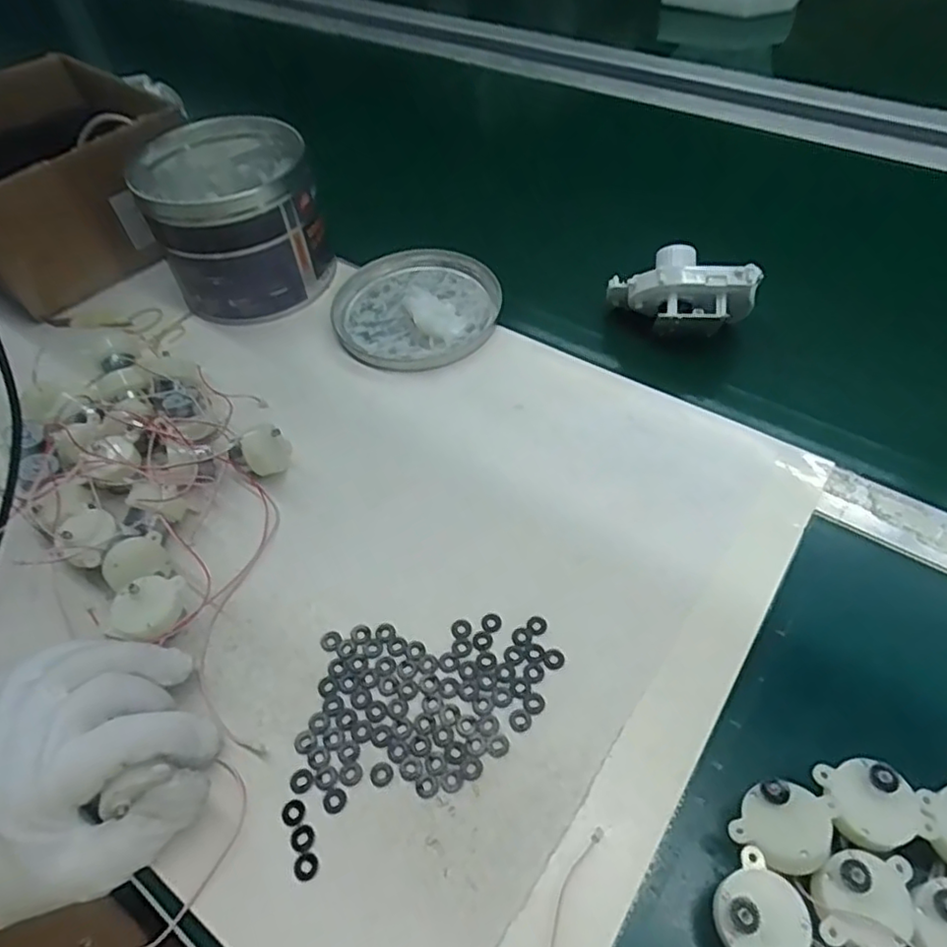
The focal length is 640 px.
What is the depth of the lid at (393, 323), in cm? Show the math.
Edges: (330, 310), (500, 310)
True span ≈ 13.4 cm
Span in pixels = 500 − 330 = 170 px
Distance = focal length × true span ÷ span in pixels = 640 × 13.4 ÷ 170 = 50.4 cm
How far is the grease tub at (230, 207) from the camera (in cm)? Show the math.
Edges: (193, 121), (288, 313)
True span ≈ 17.2 cm
Span in pixels = √((288 − 193)² + (313 − 121)²) = 214 px
Distance = focal length × true span ÷ span in pixels = 640 × 17.2 ÷ 214 = 51.4 cm
